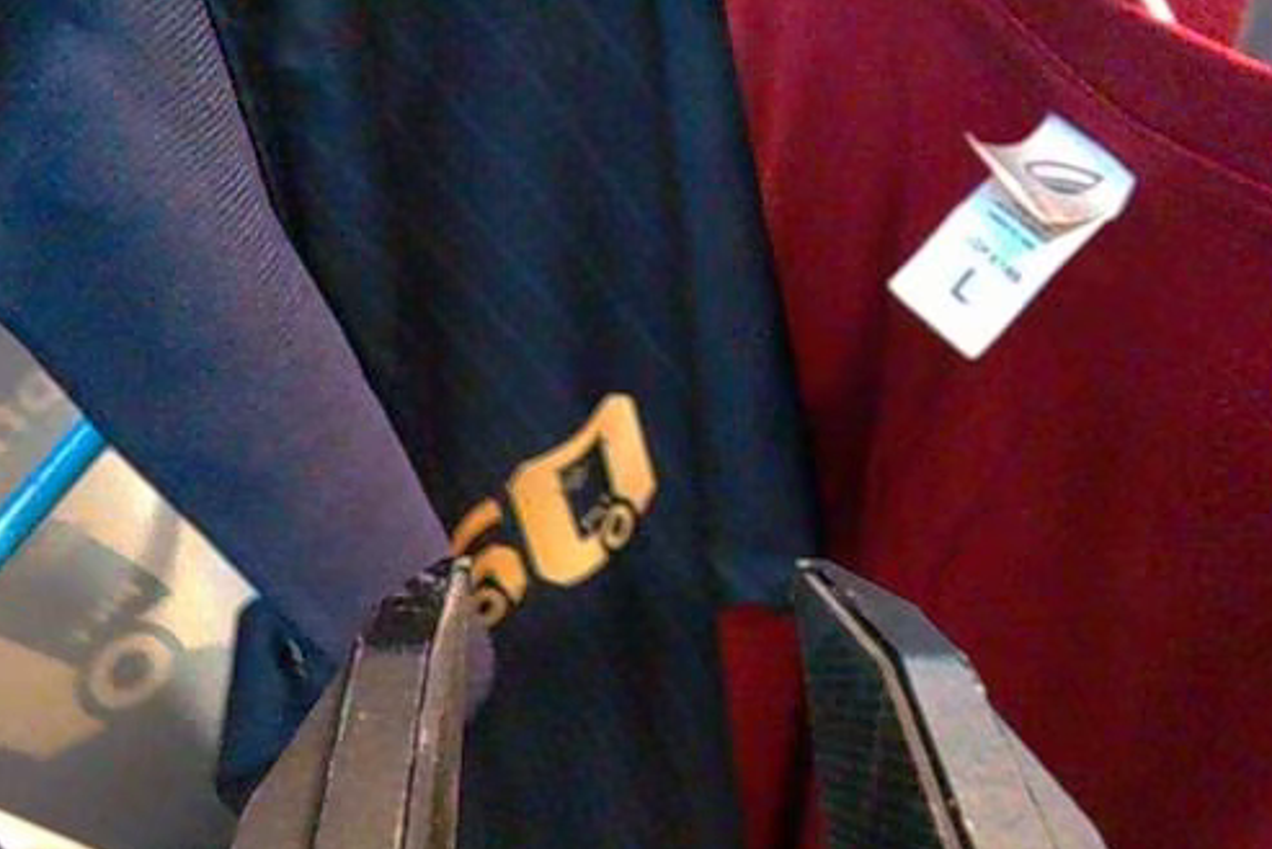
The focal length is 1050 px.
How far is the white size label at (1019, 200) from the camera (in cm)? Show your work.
Actual span ≈ 5.6 cm
Edges: (914, 312), (1081, 135)
Apparent span = √((1081 - 914)² + (312 - 135)²) = 243 px
Depth = focal length · actual span / apparent span = 1050 · 5.6 / 243 = 24.2 cm
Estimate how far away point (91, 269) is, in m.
0.121
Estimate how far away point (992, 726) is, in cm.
8.3
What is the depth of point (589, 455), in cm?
27.9
